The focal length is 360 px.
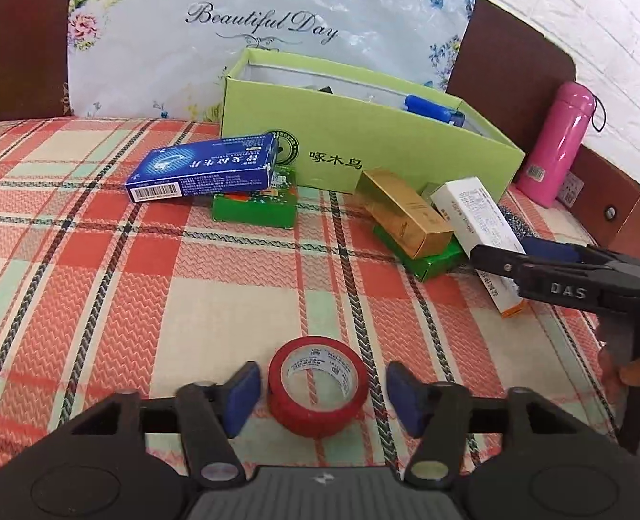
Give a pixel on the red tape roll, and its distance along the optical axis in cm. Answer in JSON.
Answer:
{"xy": [316, 417], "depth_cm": 13.8}

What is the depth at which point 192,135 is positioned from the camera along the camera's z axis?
343 millimetres

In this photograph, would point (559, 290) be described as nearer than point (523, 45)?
Yes

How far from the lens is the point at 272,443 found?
0.141 meters

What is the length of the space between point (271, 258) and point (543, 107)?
1.565 ft

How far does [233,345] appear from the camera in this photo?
0.581 feet

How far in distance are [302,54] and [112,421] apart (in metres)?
0.404

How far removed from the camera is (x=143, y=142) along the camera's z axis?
31.5 centimetres

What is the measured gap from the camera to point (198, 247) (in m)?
0.224

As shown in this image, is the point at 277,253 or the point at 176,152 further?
the point at 176,152

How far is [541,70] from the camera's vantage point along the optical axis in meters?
0.384

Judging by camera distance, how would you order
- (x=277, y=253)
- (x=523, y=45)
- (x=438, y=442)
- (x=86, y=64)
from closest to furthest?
(x=438, y=442) → (x=277, y=253) → (x=86, y=64) → (x=523, y=45)

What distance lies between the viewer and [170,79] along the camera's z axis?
0.360m

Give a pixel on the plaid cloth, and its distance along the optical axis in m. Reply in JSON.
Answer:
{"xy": [90, 293], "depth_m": 0.175}

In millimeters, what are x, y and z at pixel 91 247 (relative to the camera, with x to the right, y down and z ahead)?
(-151, -11, 201)

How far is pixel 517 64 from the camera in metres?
0.380

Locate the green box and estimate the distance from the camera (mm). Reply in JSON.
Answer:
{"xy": [376, 149], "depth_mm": 286}

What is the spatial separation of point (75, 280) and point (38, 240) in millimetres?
58

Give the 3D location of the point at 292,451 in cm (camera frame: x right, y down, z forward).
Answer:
(-1.2, 8.4, 14.0)

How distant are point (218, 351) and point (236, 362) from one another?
0.011 metres
